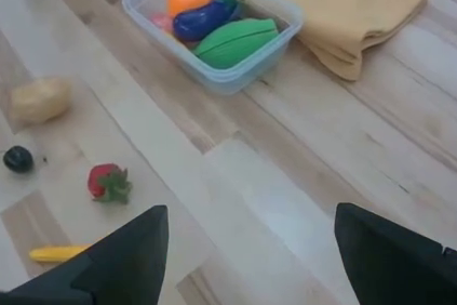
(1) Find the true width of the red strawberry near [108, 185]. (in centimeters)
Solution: About 3.6 centimeters
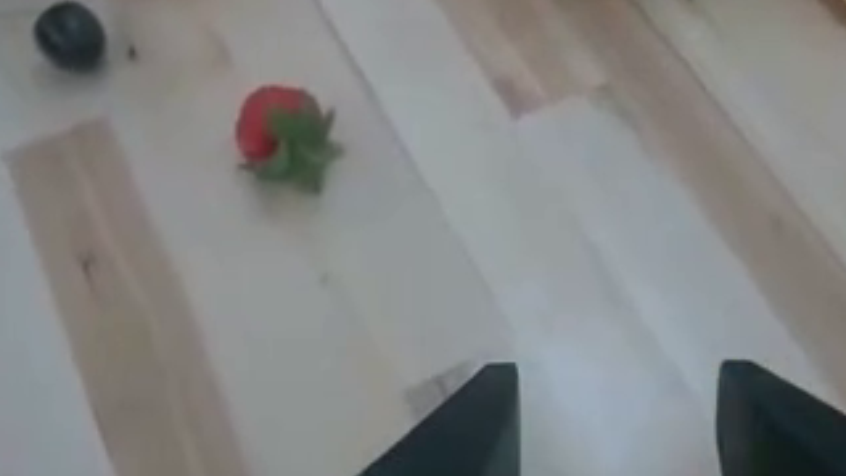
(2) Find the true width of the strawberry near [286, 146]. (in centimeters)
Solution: About 3.8 centimeters
